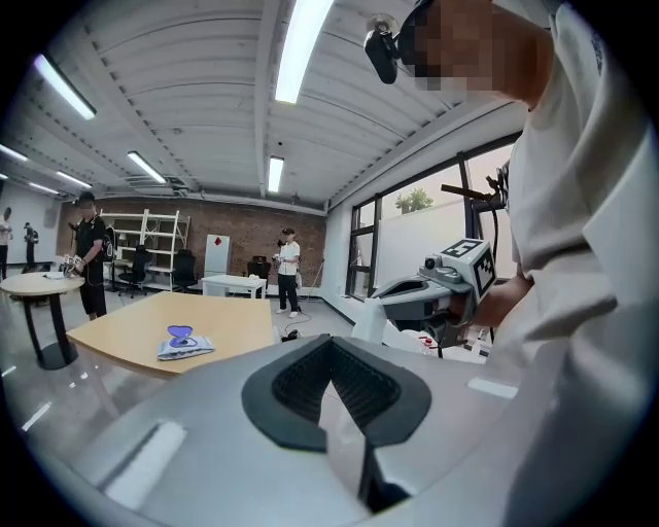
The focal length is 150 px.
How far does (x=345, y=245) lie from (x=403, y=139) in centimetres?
256.7

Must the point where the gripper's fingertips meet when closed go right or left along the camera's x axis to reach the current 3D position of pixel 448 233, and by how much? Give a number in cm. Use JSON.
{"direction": "right", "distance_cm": 149.4}

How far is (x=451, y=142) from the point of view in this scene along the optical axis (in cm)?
125.0

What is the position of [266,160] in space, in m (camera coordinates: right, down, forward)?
(-1.137, -1.824, 2.439)

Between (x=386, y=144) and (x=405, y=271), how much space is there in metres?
1.969

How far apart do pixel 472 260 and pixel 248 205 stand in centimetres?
484.4

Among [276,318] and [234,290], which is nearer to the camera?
[276,318]

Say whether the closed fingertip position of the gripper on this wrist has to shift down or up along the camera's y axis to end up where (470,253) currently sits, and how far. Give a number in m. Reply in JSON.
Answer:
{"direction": "up", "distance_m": 0.062}

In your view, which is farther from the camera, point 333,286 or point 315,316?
point 333,286

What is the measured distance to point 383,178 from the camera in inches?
94.48

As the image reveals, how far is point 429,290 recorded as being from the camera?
0.182 m

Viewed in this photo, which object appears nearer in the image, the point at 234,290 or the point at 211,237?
the point at 211,237

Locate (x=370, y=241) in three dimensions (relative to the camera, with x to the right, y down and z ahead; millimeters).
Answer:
(906, -397, 3285)

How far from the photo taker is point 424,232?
1998mm

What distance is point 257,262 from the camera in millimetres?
3234

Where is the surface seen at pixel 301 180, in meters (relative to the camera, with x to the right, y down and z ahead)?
(-0.627, -1.825, 3.322)

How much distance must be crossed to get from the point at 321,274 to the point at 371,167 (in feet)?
10.870

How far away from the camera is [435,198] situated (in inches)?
72.65

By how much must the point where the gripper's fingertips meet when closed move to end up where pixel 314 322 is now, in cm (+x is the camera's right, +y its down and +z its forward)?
(-28.4, 120.9, 284.6)

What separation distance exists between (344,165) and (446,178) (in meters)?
1.737

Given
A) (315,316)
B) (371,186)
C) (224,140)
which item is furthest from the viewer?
(315,316)

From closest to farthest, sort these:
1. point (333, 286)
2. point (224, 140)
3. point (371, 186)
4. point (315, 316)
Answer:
point (224, 140)
point (371, 186)
point (315, 316)
point (333, 286)

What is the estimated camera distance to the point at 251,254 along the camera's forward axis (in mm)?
4126

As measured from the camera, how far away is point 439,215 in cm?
177.9

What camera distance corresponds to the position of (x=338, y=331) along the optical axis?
104.16 inches

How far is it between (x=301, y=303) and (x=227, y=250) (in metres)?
2.322

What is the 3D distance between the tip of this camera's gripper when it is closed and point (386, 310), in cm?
9.8
